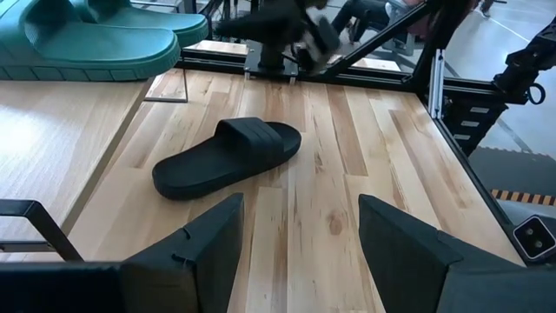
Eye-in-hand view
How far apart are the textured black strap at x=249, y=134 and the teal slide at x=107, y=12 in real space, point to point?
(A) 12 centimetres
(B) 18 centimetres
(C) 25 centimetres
(C)

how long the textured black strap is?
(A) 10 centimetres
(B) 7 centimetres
(A)

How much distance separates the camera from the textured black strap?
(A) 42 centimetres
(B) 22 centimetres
(A)

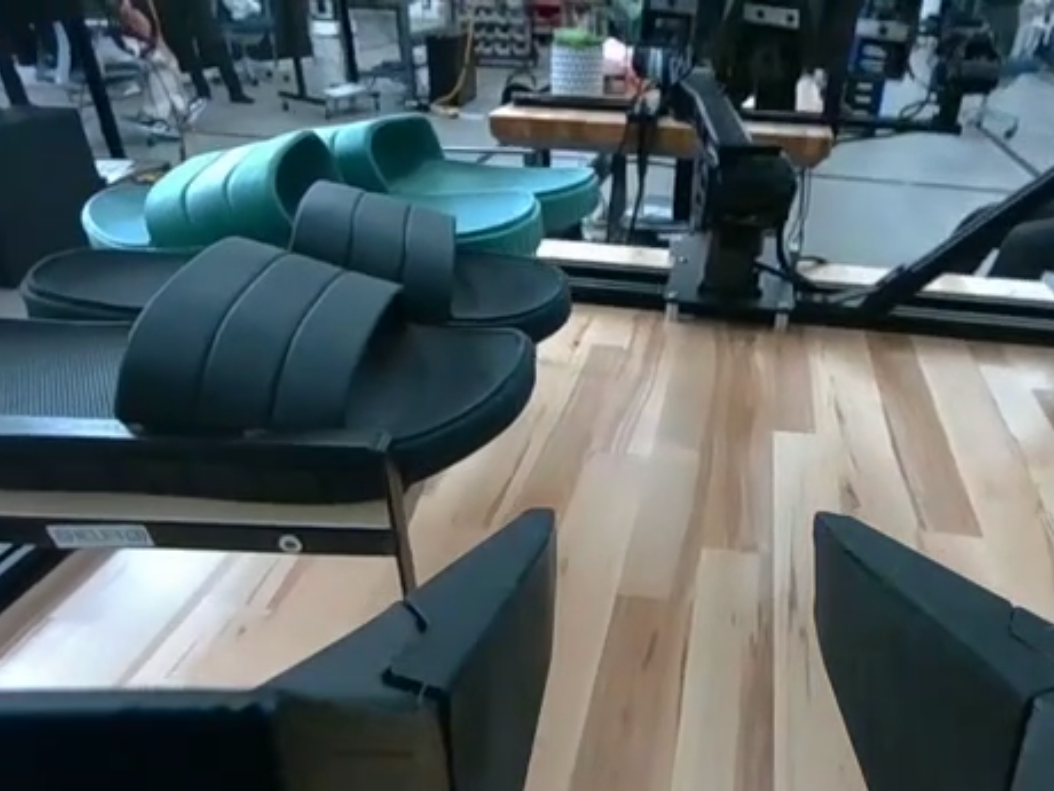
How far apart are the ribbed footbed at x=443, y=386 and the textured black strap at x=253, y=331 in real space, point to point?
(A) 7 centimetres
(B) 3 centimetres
(A)

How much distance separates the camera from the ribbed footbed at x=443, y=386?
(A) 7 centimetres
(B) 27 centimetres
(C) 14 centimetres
(B)

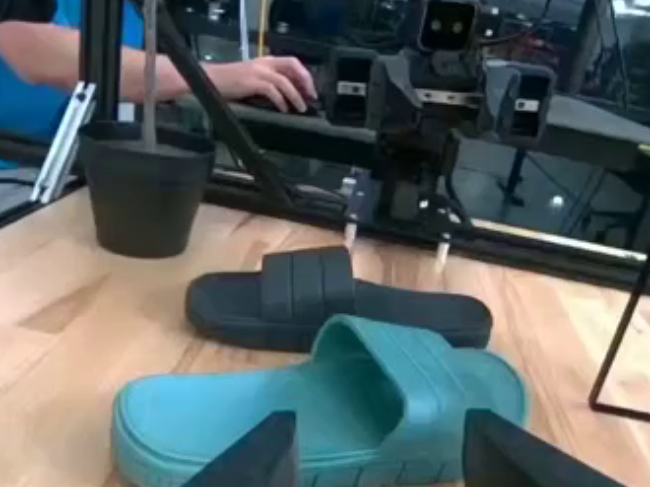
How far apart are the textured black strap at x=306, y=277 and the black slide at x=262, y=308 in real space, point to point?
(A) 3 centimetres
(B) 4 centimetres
(B)

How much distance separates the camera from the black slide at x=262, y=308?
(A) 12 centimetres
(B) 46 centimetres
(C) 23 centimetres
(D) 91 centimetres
(B)

